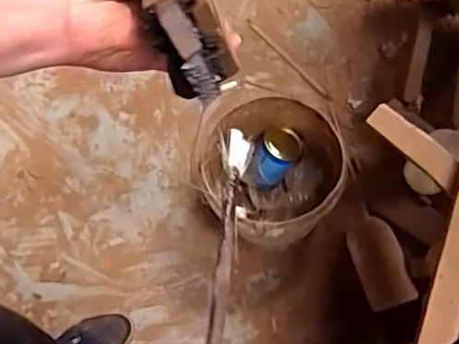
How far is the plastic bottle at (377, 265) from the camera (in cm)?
114.1
